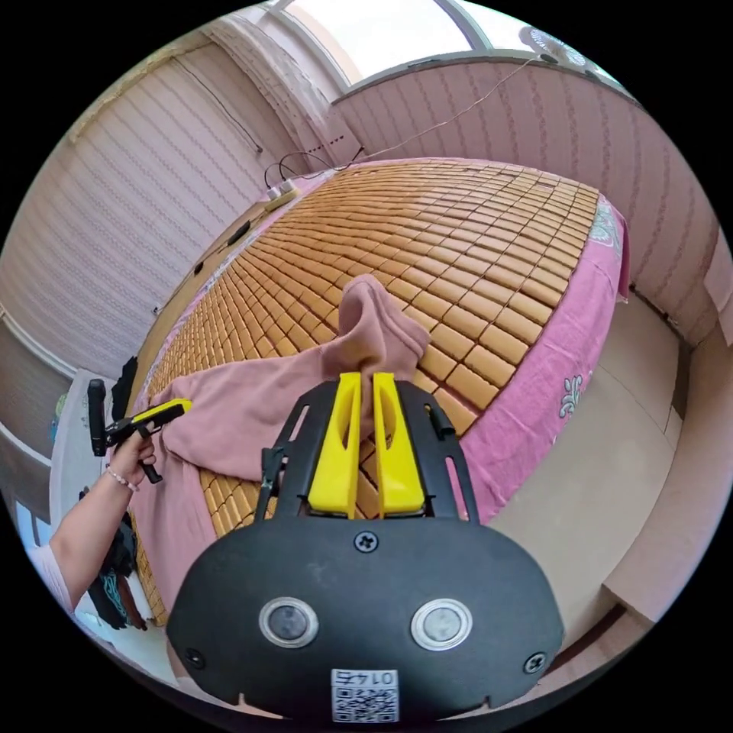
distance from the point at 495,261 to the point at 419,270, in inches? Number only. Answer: 3.6
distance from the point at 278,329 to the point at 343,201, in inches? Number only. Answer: 16.1
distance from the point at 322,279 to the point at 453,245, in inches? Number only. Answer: 7.7
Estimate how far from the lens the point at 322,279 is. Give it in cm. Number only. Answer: 31.1
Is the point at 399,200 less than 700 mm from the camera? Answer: Yes.
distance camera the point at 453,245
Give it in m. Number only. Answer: 0.236
